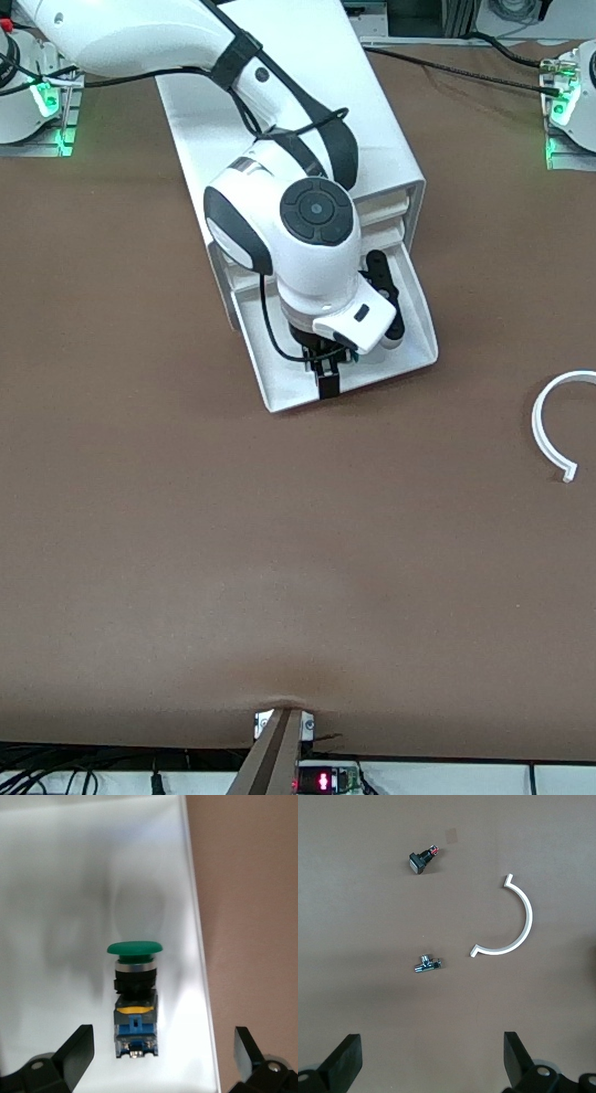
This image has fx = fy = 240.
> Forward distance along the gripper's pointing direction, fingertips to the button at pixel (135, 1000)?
5 millimetres
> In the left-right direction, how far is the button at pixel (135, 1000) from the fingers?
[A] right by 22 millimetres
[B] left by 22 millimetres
B
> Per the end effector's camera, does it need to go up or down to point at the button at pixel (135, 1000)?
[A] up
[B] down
A
